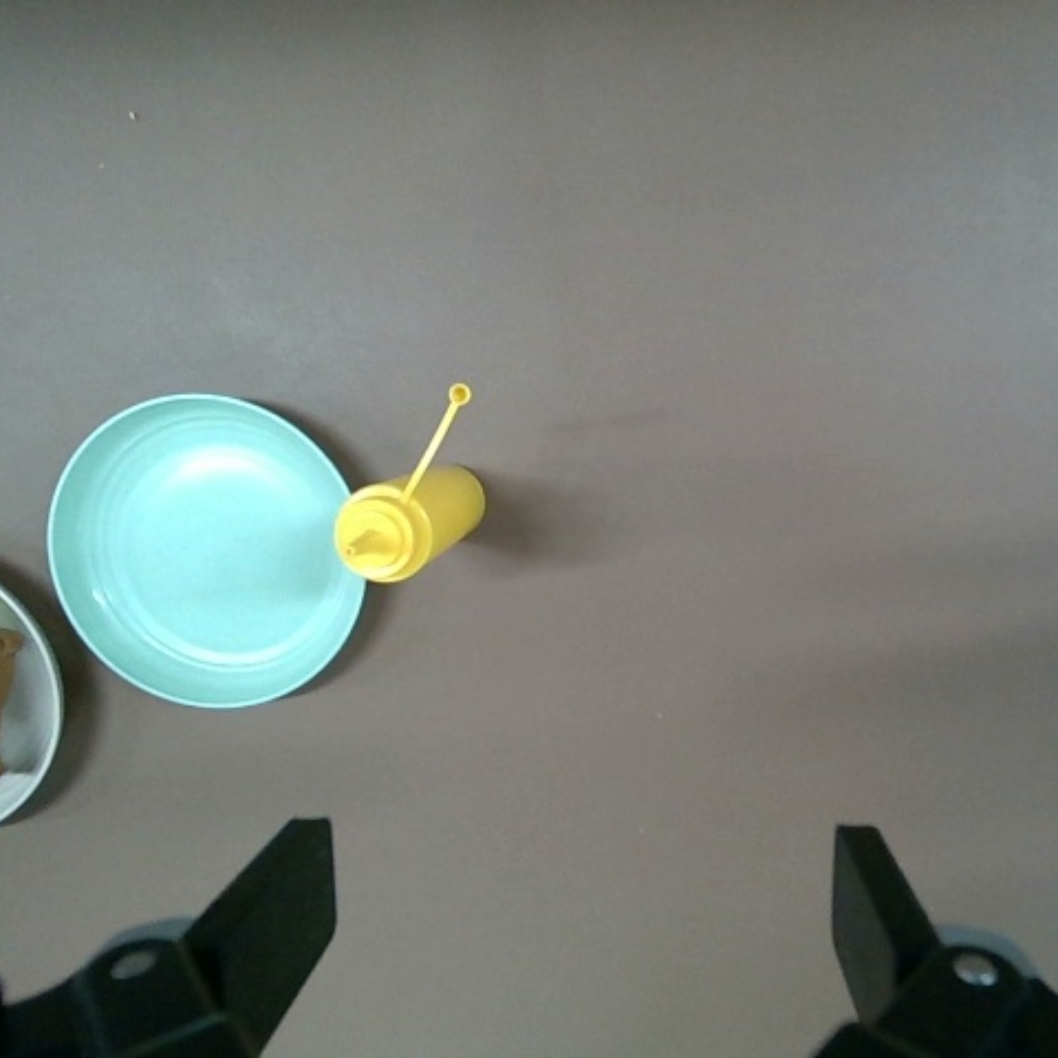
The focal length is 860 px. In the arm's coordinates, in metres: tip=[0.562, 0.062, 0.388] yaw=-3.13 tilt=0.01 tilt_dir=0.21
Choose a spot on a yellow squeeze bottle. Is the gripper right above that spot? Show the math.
Yellow squeeze bottle: at (400, 523)
Spot straight below the gripper: (632, 553)
Error right in the picture ≈ -0.106 m
Error up in the picture ≈ 0.037 m
Picture right, in the arm's axes = (cos(yaw), sin(yaw)) = (cos(-3.13), sin(-3.13)) = (-1.000, -0.012)
Picture up, in the arm's axes = (-sin(yaw), cos(yaw)) = (0.012, -1.000)
Move = error right × picture right + error up × picture up = -0.106 × (-1.000, -0.012) + 0.037 × (0.012, -1.000) = (0.106, -0.036) m
Goal = tip + move = (0.562, 0.062) + (0.106, -0.036) = (0.668, 0.026) m
Length of the move = √(0.106² + (-0.036)²) = 0.112 m
Lined up (within 0.02 m)? 0.112 ≥ 0.02, so no
